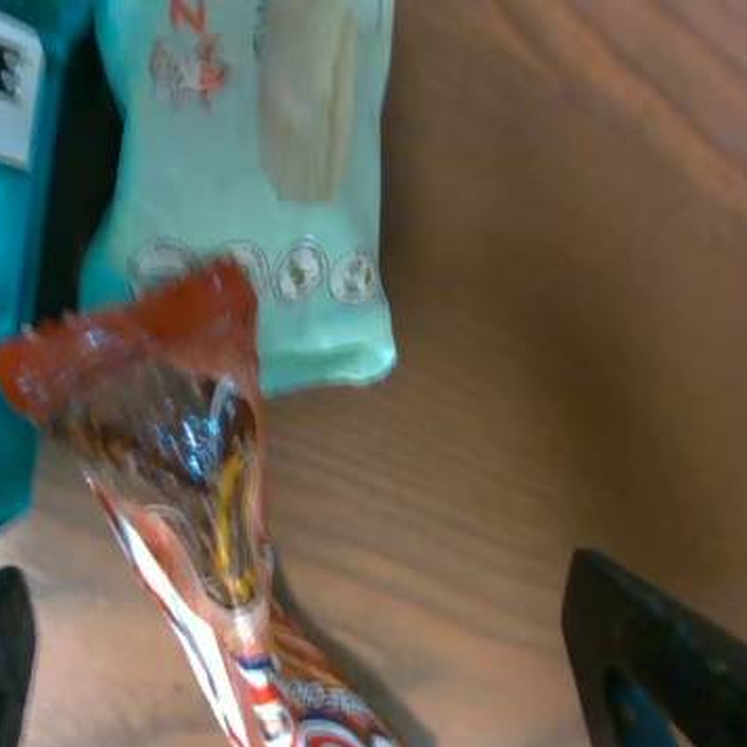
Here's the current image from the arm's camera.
aligned with the red snack wrapper at (178, 482) within 3 centimetres?
A: Yes
B: No
=> A
How much farther forward along the gripper's axis is the red snack wrapper at (178, 482) than the fingertips?
A: 4.7 centimetres
B: 3.1 centimetres
C: 2.0 centimetres
=> B
